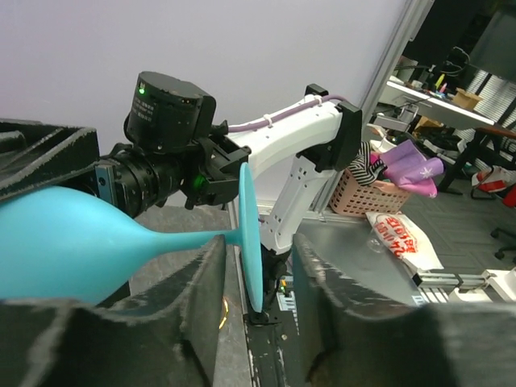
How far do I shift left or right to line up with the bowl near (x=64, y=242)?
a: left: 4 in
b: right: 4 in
a
